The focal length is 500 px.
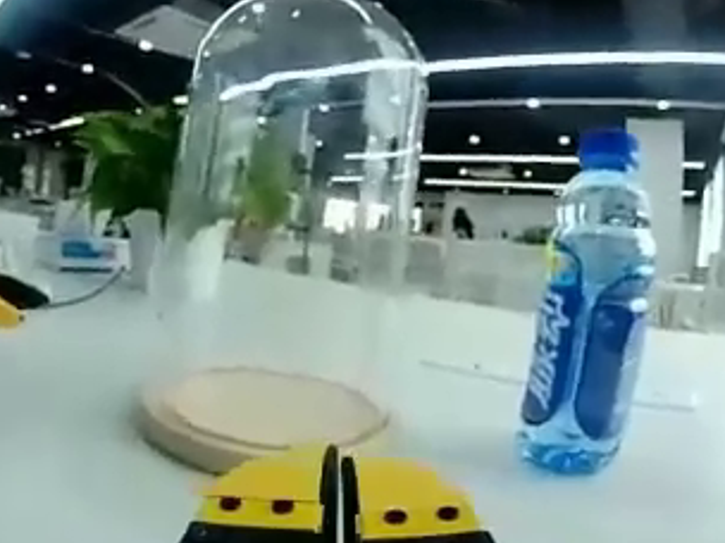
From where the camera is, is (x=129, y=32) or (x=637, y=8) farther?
(x=129, y=32)

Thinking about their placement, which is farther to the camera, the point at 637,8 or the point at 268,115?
the point at 637,8

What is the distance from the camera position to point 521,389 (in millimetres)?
467

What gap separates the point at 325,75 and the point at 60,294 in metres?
0.523

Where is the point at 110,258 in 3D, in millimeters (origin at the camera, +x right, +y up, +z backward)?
(-473, 14, -871)

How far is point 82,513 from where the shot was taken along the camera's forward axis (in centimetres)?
16.4

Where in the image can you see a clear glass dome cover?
[294, 203]

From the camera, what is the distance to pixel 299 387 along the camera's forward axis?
358mm

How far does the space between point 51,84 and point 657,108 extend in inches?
255.43

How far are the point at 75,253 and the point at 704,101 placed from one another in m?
5.440

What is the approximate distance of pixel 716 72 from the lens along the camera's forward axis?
11.549 ft

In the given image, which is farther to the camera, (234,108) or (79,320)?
(79,320)

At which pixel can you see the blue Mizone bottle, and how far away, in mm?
(585, 303), 265 mm

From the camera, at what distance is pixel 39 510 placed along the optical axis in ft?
0.503

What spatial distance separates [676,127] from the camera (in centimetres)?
446.5

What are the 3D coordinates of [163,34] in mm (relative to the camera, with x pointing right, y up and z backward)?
(-1804, 2109, -3936)

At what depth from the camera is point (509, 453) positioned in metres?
0.303

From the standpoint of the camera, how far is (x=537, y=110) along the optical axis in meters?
4.916

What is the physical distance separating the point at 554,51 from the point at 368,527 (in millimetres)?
4306
